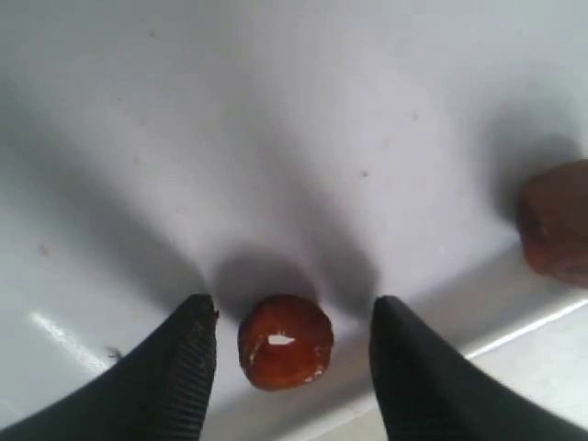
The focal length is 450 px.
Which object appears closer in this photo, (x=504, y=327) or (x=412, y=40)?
(x=412, y=40)

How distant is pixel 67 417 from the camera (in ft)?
0.214

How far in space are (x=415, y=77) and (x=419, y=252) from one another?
44 millimetres

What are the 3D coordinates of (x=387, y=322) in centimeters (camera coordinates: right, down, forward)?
(2.2, 2.7, 10.3)

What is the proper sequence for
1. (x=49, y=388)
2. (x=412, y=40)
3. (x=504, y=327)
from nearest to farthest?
(x=412, y=40) < (x=504, y=327) < (x=49, y=388)

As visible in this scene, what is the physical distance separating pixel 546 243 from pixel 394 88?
4.6 centimetres

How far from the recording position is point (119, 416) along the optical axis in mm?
66

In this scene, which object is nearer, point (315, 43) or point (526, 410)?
point (526, 410)

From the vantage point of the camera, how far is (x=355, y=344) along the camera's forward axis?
0.421 feet

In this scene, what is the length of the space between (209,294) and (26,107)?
0.062 meters

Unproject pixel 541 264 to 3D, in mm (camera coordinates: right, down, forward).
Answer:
(56, 14, 102)

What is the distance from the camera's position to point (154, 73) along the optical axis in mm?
97

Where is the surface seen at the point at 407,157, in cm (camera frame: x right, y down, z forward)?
(2.6, -1.0, 10.4)

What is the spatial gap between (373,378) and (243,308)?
0.125 feet

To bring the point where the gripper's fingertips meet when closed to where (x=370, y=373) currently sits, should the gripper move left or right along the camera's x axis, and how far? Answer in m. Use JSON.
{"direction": "right", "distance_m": 0.023}

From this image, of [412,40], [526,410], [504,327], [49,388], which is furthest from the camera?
[49,388]

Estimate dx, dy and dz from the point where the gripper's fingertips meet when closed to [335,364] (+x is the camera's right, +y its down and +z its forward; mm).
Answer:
(13, 15, 11)

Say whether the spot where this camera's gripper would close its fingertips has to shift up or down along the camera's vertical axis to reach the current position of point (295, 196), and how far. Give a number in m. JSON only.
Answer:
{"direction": "up", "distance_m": 0.034}

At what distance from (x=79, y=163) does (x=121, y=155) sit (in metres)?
0.010

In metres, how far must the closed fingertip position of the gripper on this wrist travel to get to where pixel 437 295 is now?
0.040

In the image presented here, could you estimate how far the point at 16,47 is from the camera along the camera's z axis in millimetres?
95

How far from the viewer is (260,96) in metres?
0.099

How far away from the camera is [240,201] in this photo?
0.110 m

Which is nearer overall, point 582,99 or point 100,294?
point 582,99

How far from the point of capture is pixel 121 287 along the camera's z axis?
0.121 meters

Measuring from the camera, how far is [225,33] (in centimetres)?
9.3

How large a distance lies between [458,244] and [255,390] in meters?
0.074
